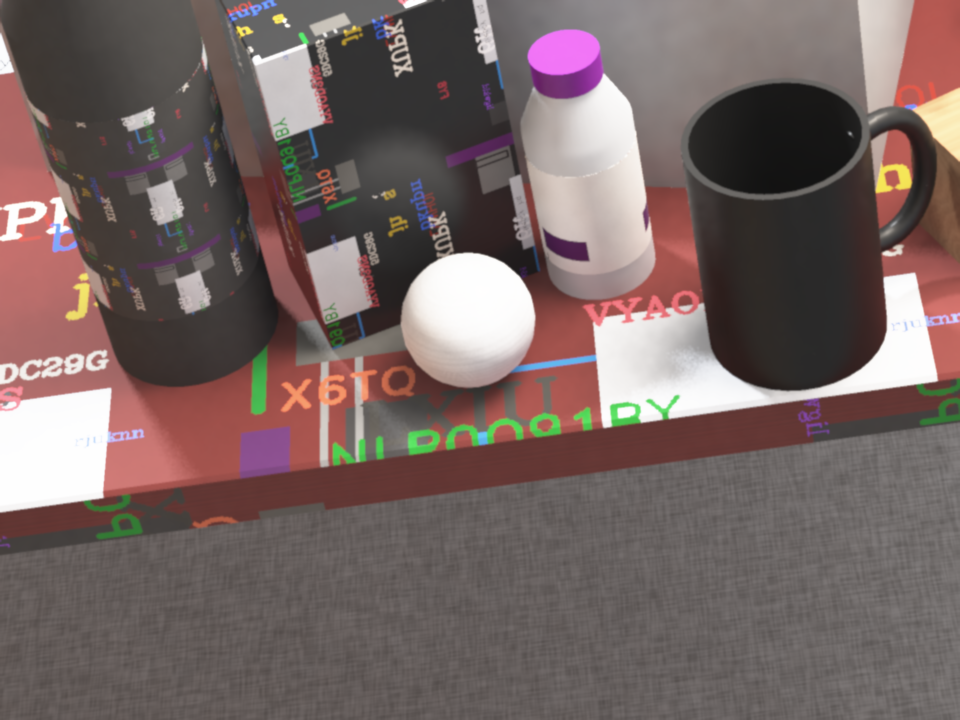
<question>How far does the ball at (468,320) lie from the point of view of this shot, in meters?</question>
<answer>About 1.22 metres.</answer>
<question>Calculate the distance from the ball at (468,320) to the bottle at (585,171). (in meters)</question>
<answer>That's roughly 0.08 metres.</answer>
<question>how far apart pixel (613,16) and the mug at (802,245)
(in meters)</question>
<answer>My estimate is 0.16 metres.</answer>
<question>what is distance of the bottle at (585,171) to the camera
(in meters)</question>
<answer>1.24 metres, roughly.</answer>
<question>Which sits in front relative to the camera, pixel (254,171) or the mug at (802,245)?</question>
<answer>The mug at (802,245) is nearer.</answer>
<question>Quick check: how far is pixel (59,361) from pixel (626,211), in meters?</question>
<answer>Somewhere around 0.26 metres.</answer>
